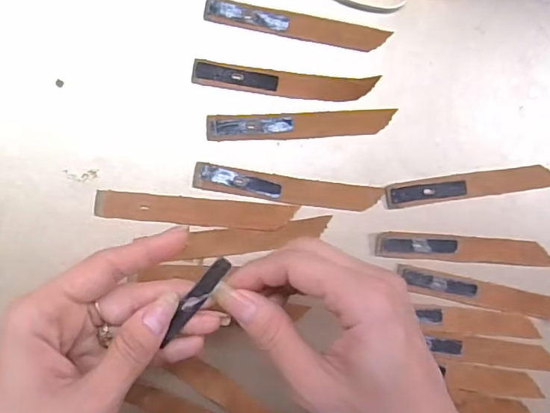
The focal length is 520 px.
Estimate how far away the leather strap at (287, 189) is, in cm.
33.3
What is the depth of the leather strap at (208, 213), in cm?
32.5
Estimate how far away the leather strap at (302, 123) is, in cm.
33.6
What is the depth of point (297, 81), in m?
0.333
